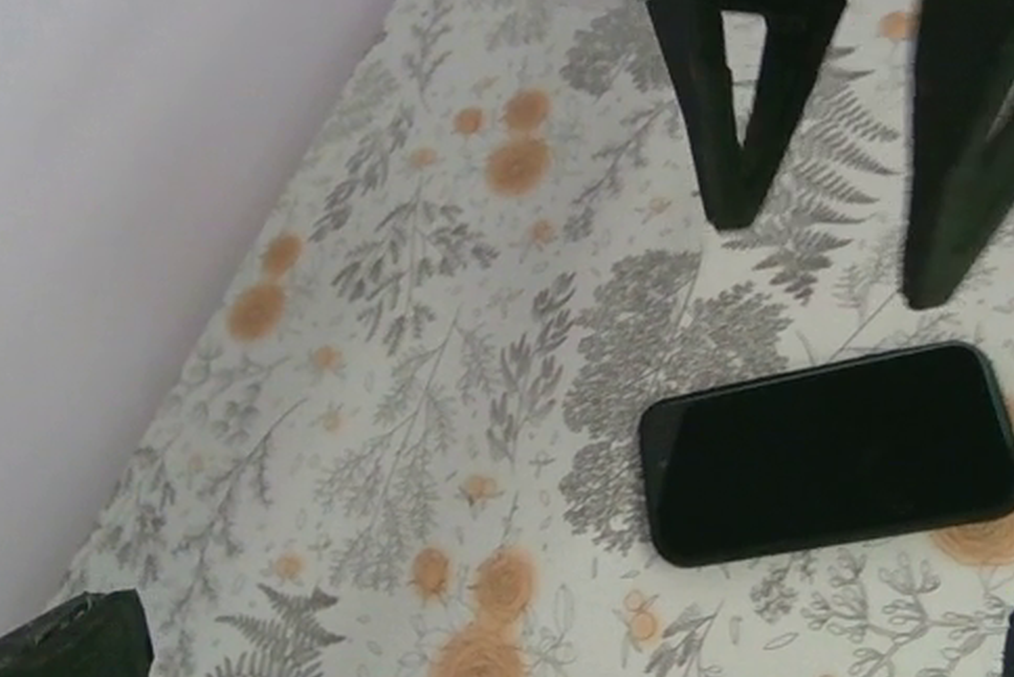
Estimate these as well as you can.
Compute the real length of the phone @ [845, 451]. (Unit: mm)

That's around 152 mm.

Estimate depth: the phone @ [845, 451]. (Unit: mm)

384 mm, roughly.

How much jaw opening does the phone @ [845, 451] require? (Unit: mm)

Somewhere near 77 mm.

